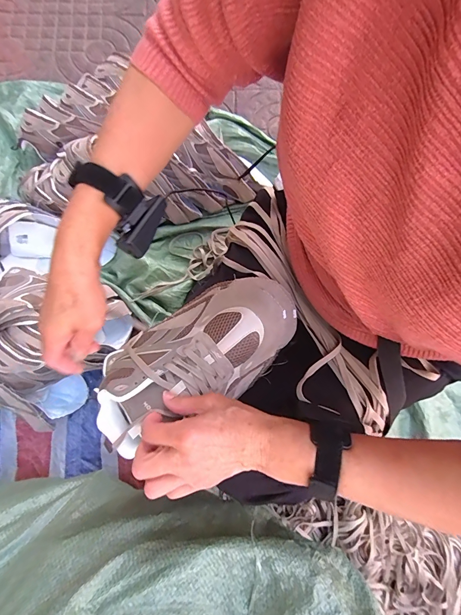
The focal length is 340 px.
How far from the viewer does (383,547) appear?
664mm

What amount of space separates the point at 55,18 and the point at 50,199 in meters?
0.64

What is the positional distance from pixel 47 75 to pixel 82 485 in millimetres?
1011

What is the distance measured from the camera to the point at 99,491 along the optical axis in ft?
1.82

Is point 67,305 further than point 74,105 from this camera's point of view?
No

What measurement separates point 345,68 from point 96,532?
554mm

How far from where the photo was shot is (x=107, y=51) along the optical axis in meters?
0.95

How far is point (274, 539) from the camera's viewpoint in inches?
16.07

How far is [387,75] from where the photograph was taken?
18.4 centimetres

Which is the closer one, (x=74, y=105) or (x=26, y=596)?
(x=26, y=596)

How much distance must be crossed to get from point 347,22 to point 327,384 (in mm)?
323

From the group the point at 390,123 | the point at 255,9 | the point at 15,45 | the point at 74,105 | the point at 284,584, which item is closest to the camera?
the point at 390,123

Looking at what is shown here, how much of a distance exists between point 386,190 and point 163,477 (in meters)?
0.30

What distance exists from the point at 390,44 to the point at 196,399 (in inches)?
12.40

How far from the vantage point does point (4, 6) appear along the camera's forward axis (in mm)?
954

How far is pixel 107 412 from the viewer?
1.351ft

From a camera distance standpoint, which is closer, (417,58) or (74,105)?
(417,58)

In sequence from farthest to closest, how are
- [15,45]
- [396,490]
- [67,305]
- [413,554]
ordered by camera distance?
[15,45], [413,554], [67,305], [396,490]

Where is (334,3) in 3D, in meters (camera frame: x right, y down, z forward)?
(0.054, -0.158, 0.176)

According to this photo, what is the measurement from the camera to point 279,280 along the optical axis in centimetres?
42.1

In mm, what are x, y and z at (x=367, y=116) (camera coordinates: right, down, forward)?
(81, -112, 199)

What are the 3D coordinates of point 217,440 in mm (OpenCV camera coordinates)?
(-12, 122, 313)

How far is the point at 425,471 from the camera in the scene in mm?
266
